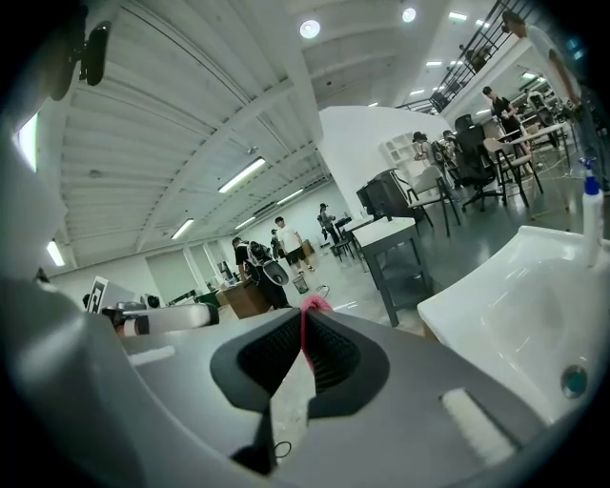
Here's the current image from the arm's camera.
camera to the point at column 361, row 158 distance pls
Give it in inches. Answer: 121.2 in
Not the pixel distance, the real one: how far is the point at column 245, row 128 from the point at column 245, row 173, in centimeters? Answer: 86.6 cm
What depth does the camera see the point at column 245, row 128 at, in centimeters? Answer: 185.2 cm
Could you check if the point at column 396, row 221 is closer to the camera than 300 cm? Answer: yes
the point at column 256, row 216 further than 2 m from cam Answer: yes
